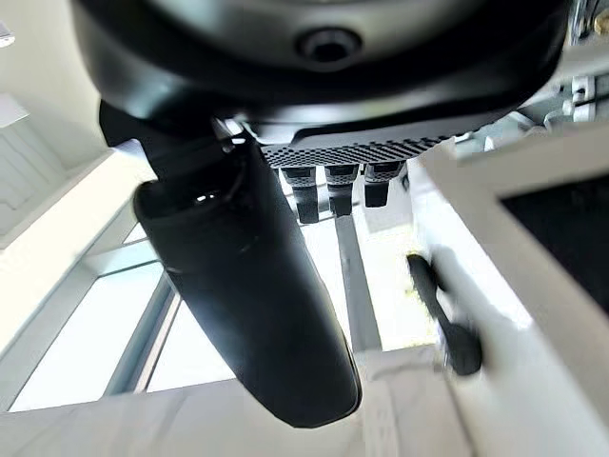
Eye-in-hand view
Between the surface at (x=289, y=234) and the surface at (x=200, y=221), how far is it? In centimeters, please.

I get 2.1 cm.

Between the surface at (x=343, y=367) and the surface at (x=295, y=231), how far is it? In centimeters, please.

I get 4.3 cm.

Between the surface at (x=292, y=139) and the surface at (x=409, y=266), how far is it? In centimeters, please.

I get 43.7 cm.

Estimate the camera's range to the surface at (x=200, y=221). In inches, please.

It's about 2.2 in away.

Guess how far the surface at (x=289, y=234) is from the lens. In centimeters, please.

Approximately 6.8 cm.

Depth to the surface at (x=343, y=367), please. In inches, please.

It's roughly 3.3 in from the lens.

